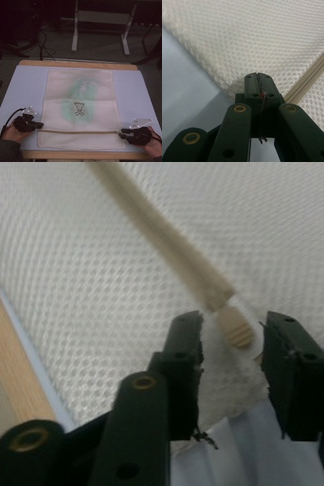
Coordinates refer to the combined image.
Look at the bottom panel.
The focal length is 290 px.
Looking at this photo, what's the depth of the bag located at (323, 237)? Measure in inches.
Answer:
Looks like 5.5 inches.
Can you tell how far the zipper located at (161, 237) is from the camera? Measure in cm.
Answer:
Maybe 13.9 centimetres.
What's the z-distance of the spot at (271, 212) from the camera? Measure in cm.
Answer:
14.9 centimetres or so.
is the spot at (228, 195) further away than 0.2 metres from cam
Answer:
nope
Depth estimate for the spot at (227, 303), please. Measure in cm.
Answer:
Maybe 11.5 centimetres.
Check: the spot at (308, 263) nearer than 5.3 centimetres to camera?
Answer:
nope
